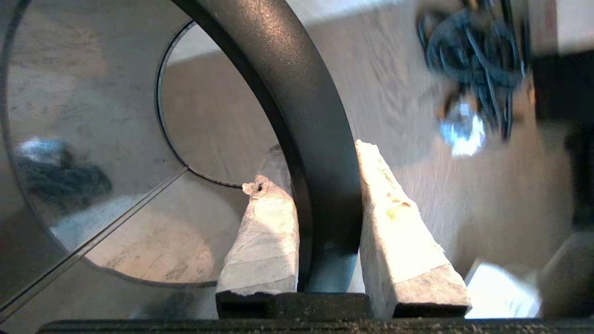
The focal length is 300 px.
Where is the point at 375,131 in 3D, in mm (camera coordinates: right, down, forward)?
(238, -113, 908)

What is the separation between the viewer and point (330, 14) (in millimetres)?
833

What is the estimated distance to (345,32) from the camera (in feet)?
2.79

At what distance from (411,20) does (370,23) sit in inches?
5.75

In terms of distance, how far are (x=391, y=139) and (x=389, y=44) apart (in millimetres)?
287

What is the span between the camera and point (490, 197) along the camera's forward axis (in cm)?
69.0

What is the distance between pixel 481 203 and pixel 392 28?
557mm

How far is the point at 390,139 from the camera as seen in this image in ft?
2.95

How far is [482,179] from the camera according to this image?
0.69m

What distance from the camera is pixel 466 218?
687 millimetres

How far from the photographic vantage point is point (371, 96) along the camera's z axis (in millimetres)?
893

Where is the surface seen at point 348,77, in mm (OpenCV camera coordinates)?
(150, -268, 871)

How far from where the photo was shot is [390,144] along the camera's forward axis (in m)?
0.90

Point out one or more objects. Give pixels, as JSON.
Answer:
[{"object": "black ring", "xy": [297, 111]}]

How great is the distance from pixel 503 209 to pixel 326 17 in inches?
26.22
